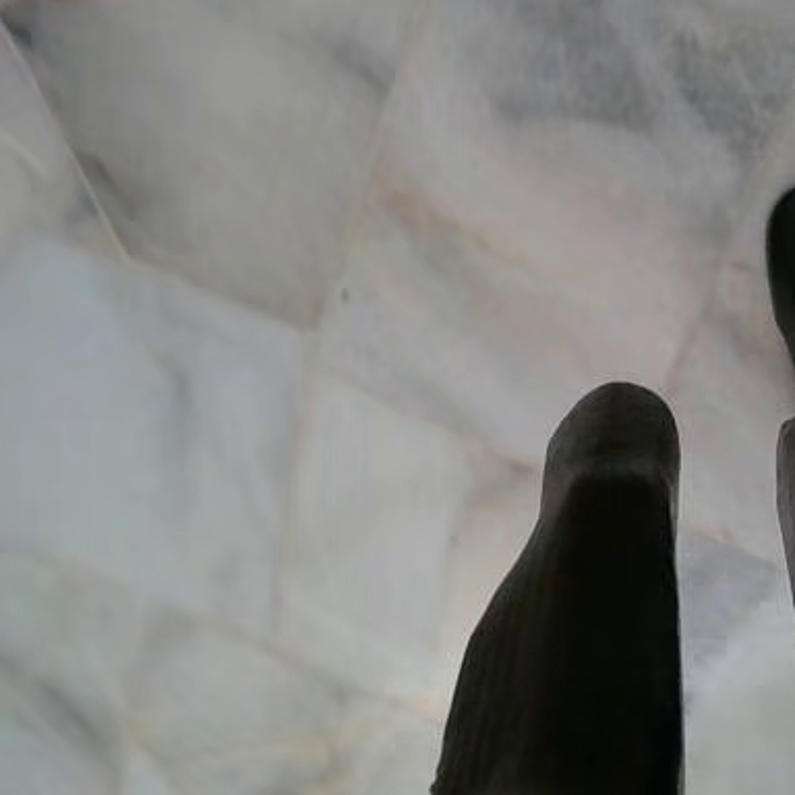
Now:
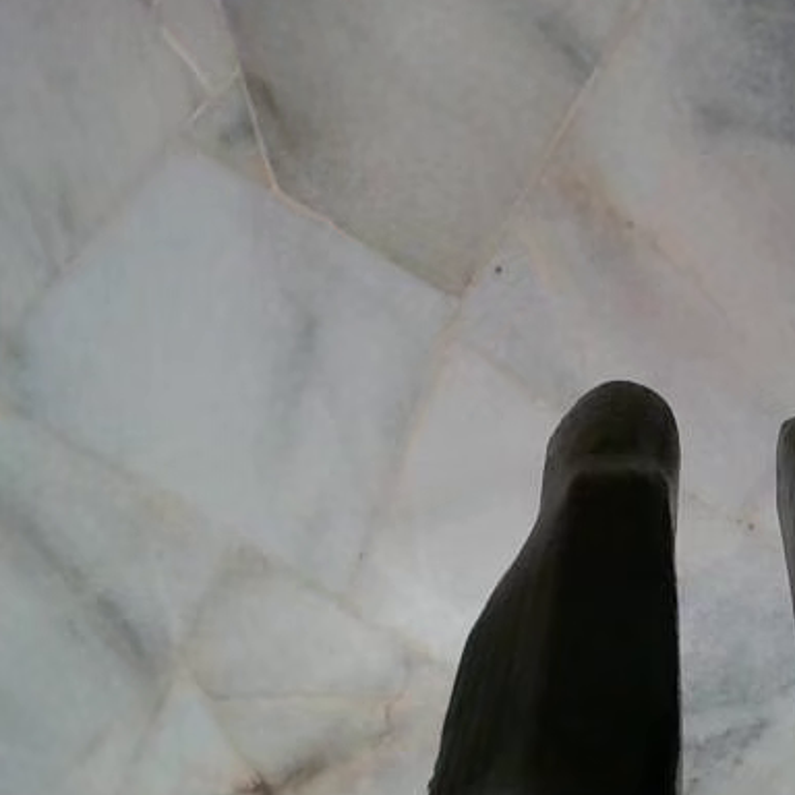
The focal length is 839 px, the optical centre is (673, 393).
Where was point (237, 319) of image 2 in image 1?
[114, 389]
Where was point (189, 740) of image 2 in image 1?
out of view
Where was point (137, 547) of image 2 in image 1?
[66, 627]
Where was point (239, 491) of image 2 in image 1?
[149, 555]
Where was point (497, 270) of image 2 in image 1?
[344, 295]
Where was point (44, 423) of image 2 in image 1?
out of view
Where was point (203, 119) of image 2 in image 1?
[46, 204]
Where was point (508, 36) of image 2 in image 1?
[307, 70]
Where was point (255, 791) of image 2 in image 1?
out of view
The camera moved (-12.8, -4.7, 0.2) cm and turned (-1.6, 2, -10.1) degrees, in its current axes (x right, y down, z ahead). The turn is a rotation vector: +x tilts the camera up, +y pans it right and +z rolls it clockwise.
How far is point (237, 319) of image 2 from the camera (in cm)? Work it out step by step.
In image 1: (114, 389)
Lens distortion: too large to triangulate
Estimated depth ≈ 67.2 cm
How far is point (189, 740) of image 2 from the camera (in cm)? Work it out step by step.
In image 1: out of view, so can't triangulate
Estimated depth ≈ 76.8 cm
